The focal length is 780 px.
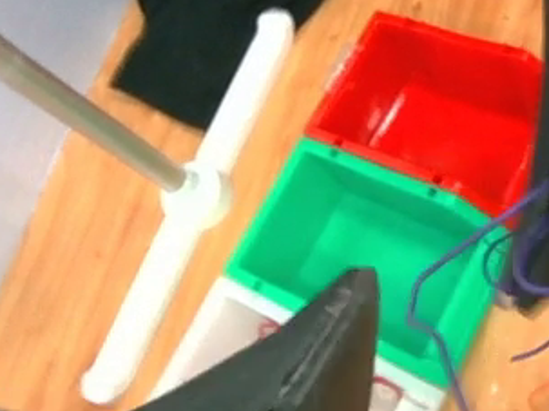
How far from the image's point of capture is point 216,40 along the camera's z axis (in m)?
0.761

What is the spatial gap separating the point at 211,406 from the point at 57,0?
0.782 metres

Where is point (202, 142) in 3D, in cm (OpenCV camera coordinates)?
(-6.2, -5.9, 76.0)

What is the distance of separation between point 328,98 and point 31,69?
0.204 m

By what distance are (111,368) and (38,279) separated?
0.492 feet

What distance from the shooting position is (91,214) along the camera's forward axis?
796mm

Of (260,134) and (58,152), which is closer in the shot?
(260,134)

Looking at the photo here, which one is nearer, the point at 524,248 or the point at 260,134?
the point at 524,248

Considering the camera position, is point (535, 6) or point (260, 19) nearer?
point (535, 6)

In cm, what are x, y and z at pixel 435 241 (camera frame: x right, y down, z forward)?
(12.7, 2.9, 60.7)

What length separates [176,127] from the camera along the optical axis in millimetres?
782

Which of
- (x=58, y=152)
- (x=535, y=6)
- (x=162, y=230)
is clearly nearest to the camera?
(x=535, y=6)

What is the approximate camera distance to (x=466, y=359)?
0.562m

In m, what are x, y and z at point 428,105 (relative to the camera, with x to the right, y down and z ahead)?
(0.131, -0.085, 0.657)

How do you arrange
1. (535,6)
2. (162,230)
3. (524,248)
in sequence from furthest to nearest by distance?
(162,230) > (535,6) > (524,248)

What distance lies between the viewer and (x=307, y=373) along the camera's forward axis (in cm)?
9.7

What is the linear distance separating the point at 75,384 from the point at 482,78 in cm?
43.3

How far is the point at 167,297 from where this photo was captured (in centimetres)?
70.6

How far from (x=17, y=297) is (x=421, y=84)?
0.424m

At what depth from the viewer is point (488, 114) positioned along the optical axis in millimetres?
625

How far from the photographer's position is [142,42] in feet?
2.663

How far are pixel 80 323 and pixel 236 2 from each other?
0.320m

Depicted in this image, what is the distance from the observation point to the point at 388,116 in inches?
26.30
